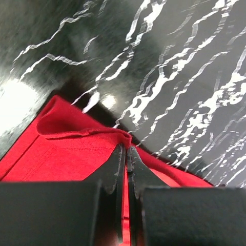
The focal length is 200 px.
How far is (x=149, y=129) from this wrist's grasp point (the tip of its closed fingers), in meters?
0.113

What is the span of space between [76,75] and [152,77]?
82 millimetres

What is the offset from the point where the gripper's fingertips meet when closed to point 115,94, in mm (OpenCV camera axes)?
(-11, -50, 60)

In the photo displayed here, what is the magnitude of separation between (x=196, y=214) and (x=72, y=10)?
0.550ft

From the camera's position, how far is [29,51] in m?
0.158

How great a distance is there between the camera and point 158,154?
0.292 m

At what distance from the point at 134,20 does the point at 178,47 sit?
0.198 ft

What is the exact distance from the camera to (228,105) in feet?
0.980

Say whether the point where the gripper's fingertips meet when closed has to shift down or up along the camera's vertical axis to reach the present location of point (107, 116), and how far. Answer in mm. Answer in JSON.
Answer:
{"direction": "up", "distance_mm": 28}

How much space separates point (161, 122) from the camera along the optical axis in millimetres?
259

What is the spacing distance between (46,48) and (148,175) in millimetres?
132

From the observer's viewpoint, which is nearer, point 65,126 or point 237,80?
point 65,126

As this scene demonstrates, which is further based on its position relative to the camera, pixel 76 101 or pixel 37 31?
pixel 76 101

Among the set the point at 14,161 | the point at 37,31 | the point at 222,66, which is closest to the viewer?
the point at 37,31

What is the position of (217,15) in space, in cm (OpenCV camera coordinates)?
(10.1, -11.4, 20.9)

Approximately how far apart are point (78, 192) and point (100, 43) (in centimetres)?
16.5

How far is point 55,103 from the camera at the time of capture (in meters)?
0.181

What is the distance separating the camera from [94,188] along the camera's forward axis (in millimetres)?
40

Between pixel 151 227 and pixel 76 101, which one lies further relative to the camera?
pixel 76 101

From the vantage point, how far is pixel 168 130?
0.274m

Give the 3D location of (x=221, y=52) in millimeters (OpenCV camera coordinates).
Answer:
(120, -86, 238)

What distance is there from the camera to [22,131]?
0.189 meters

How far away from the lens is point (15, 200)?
0.033 meters

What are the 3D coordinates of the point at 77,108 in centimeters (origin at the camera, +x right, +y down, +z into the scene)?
(-4.5, -1.4, 19.7)

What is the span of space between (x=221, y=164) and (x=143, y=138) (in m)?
0.222

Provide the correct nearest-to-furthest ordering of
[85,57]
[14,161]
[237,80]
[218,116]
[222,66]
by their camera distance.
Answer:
[85,57] < [14,161] < [222,66] < [237,80] < [218,116]

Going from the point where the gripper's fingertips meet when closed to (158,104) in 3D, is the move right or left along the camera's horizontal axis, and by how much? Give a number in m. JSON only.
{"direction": "right", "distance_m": 0.039}
